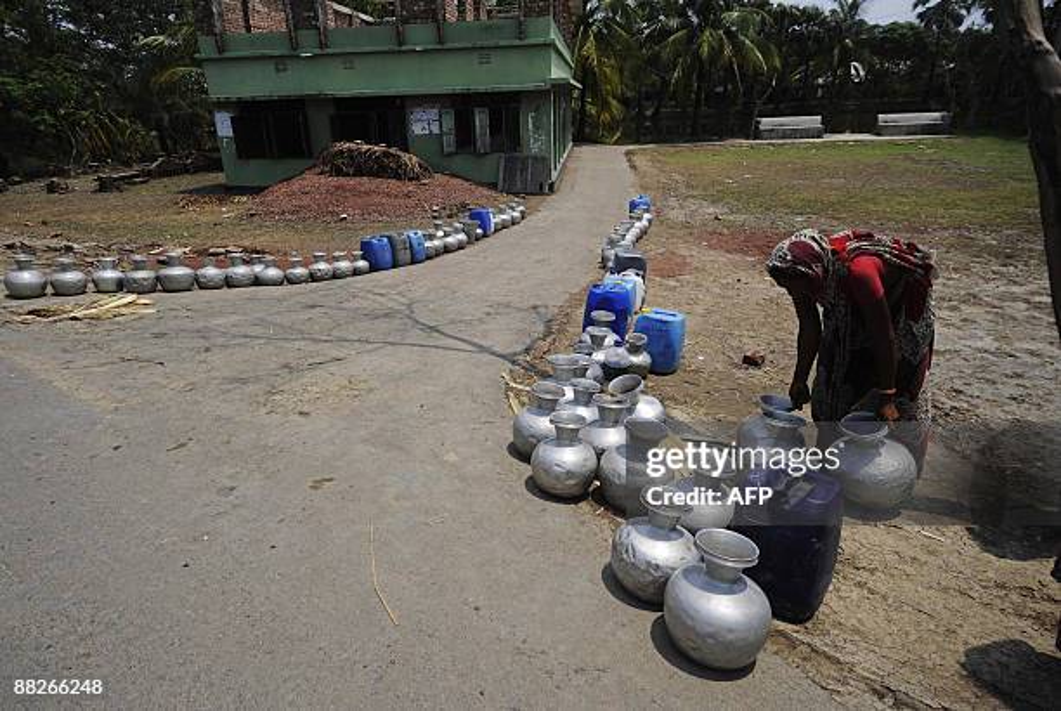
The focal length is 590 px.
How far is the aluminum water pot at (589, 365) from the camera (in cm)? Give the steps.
Edges: (583, 343), (598, 383)
Physical size ~ 39.3 cm
Apparent size = sqrt((598 - 583)**2 + (383 - 343)**2) = 43 px
Depth = focal length * physical size / apparent size = 590 * 39.3 / 43 = 539.2 cm
